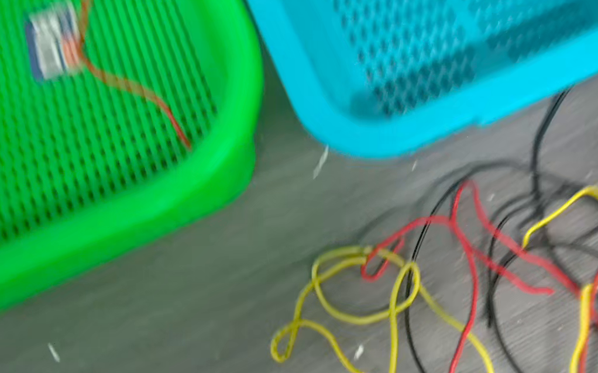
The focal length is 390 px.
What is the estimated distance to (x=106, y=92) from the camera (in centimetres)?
30.8

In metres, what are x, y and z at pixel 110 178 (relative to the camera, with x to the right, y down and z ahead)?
(-0.110, -0.003, 0.286)

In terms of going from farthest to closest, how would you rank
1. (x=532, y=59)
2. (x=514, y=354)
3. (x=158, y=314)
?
(x=158, y=314)
(x=514, y=354)
(x=532, y=59)

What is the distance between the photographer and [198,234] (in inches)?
10.50

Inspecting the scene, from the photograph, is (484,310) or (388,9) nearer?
(484,310)

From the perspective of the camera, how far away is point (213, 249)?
0.261 meters

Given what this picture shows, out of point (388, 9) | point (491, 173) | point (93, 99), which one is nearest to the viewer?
point (491, 173)

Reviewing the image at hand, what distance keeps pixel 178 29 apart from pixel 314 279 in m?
0.192

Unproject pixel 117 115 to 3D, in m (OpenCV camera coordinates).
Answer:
(-0.110, -0.042, 0.300)

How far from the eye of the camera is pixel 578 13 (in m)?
0.244

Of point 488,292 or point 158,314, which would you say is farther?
point 158,314

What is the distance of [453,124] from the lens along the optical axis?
5.54 inches

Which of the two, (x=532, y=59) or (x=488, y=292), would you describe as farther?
(x=488, y=292)

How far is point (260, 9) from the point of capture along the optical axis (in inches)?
6.88

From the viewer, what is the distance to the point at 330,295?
0.234m

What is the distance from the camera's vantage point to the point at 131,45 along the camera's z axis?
0.317m

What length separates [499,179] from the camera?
9.02 inches

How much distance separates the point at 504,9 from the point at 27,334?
356 mm

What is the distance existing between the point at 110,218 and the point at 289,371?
121mm

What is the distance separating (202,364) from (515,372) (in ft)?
0.586

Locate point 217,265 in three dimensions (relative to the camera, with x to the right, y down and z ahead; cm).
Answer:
(-4.5, 4.5, 25.7)

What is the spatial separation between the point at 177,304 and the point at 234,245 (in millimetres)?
45

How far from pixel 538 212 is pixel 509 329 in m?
0.071
